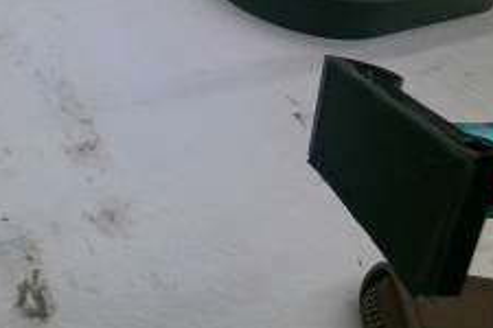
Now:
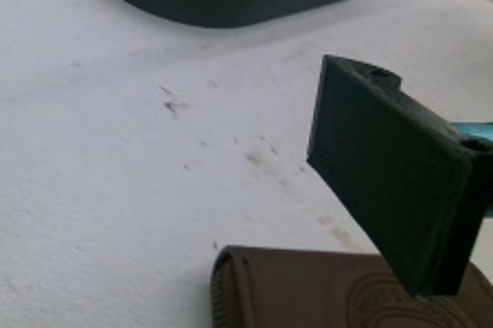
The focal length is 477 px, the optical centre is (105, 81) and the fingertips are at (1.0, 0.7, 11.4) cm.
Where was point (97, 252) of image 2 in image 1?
[238, 257]
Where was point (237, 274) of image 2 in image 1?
[399, 292]
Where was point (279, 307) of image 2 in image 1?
out of view
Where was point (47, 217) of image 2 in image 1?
[186, 218]
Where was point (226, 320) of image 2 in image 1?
out of view
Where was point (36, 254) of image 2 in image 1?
[178, 253]
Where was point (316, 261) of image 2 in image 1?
[486, 290]
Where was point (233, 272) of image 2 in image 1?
[393, 290]
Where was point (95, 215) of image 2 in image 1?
[233, 220]
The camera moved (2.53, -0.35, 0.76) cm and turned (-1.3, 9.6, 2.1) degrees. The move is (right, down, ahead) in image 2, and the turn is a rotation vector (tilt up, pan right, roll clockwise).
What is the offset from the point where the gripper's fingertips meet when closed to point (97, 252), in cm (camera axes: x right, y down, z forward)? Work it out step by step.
Same point in image 1: (238, 257)
Lens distortion: small
Corrected for the turn = (238, 257) rotated by (1.3, -9.6, -2.1) degrees = (160, 236)
Shift in x = 160 - 97 = 63 px
Pixels from centre = 160 - 105 = 55 px
Depth = (focal length · move right - pixels from centre · move ahead) / shift = (477 · 2.53 - 55 · 0.76) / 63 = (1206.81 - 41.8) / 63 = 1165.01 / 63 = 18.5 cm
Right of the camera = (x - centre x) · depth / focal length = (97 - 105) · 18.5 / 477 = -0.3 cm
Down from the camera = (y - centre y) · depth / focal length = (252 - 81) · 18.5 / 477 = 6.6 cm
From the fingertips = (right, down, depth) - fingertips = (-0.3, 6.6, 18.5) - (1.0, 0.7, 11.4) = (-1.3, 5.9, 7.1) cm
Between the fingers? no
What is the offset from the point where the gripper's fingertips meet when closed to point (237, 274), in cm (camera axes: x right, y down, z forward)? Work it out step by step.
Same point in image 1: (399, 292)
Lens distortion: small
Corrected for the turn = (399, 292) rotated by (1.3, -9.6, -2.1) degrees = (303, 254)
Shift in x = 303 - 237 = 66 px
Pixels from centre = 303 - 105 = 198 px
Depth = (focal length · move right - pixels from centre · move ahead) / shift = (477 · 2.53 - 198 · 0.76) / 66 = (1206.81 - 150.48) / 66 = 1056.33 / 66 = 16.0 cm
Right of the camera = (x - centre x) · depth / focal length = (237 - 105) · 16.0 / 477 = 4.4 cm
Down from the camera = (y - centre y) · depth / focal length = (274 - 81) · 16.0 / 477 = 6.5 cm
From the fingertips = (right, down, depth) - fingertips = (4.4, 6.5, 16.0) - (1.0, 0.7, 11.4) = (3.4, 5.8, 4.6) cm
Between the fingers? no
